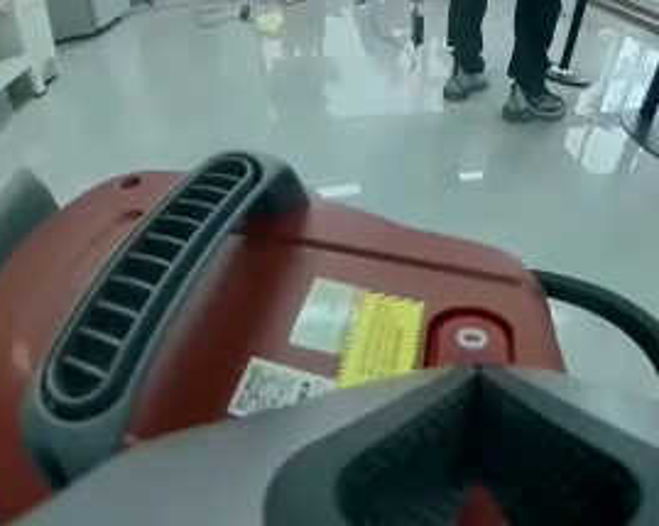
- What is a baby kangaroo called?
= A joey
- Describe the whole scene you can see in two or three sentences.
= A red machine with a ribbed grey handle, stickers and a dark hose or cable fills much of the view, with a grey part in front of it. Behind it is a shiny pale floor that reflects the light. Someone's lower legs, in dark trousers and sneakers, are visible near the top right, close to some dark posts.
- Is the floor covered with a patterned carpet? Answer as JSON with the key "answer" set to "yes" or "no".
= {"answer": "no"}
- What depth would a depth sensor at the camera report for the spot at pixel [567, 57]? In cm, please. Just the number.
= 121.5
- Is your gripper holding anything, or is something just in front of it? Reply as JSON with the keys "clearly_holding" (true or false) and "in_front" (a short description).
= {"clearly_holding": false, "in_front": "a red machine with a grey handle"}
- what depth is the switch near [469, 341] at
In cm, please. Just the number.
= 12.7
